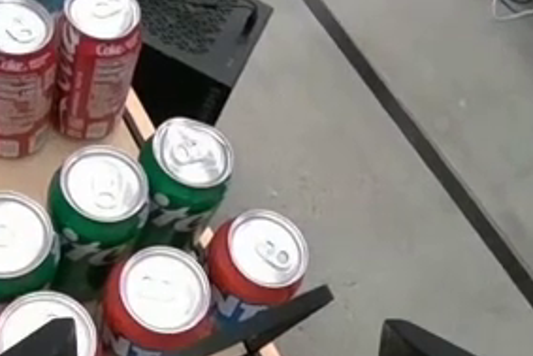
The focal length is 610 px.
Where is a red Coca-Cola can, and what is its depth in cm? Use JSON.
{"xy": [102, 16], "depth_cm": 44.3}
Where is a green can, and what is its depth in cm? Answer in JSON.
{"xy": [2, 243], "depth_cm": 34.4}
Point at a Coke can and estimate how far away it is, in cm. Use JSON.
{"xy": [157, 289], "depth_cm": 35.7}
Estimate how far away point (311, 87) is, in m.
1.921
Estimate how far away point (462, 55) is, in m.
2.205
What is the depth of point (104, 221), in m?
0.371
